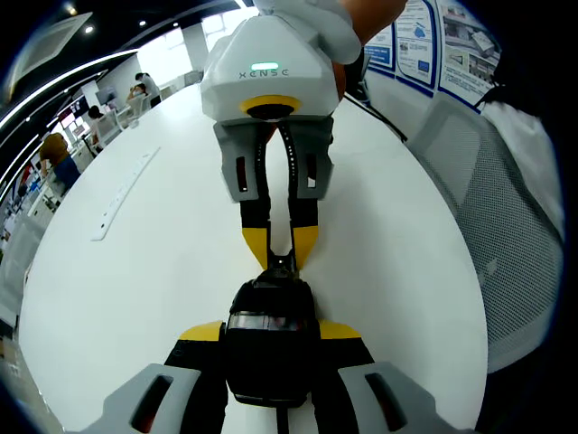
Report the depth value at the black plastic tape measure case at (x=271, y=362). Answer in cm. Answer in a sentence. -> The distance between the lens and the black plastic tape measure case at (x=271, y=362) is 7.0 cm.
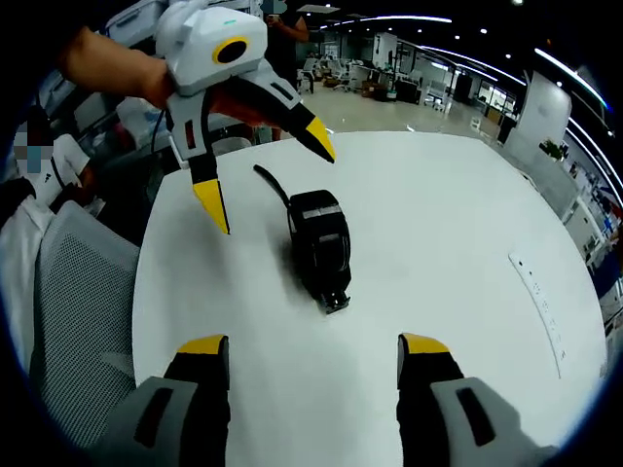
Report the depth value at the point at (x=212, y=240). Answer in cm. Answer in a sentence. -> The distance between the lens and the point at (x=212, y=240) is 25.2 cm.
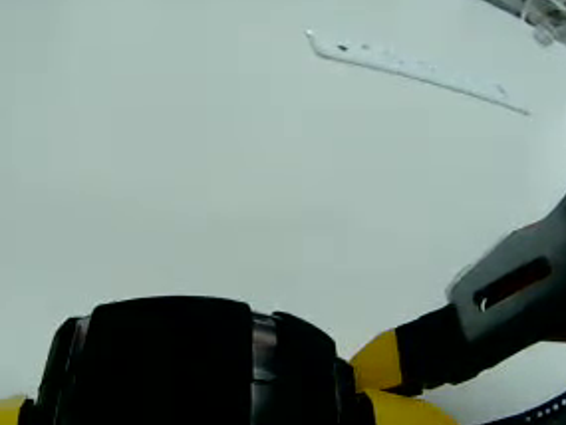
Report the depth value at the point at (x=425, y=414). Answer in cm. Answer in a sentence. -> The distance between the lens and the point at (x=425, y=414) is 8.8 cm.
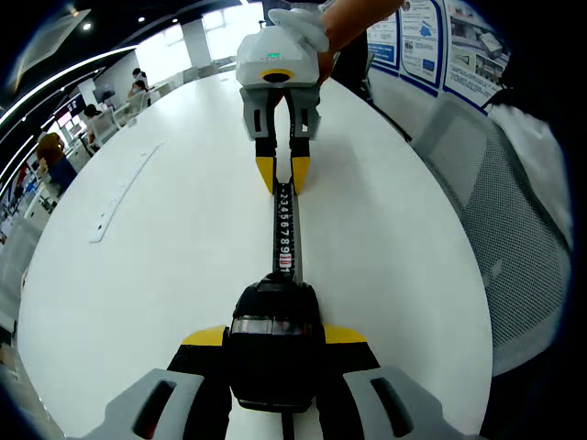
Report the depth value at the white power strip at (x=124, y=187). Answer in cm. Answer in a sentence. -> The distance between the lens and the white power strip at (x=124, y=187) is 31.7 cm.
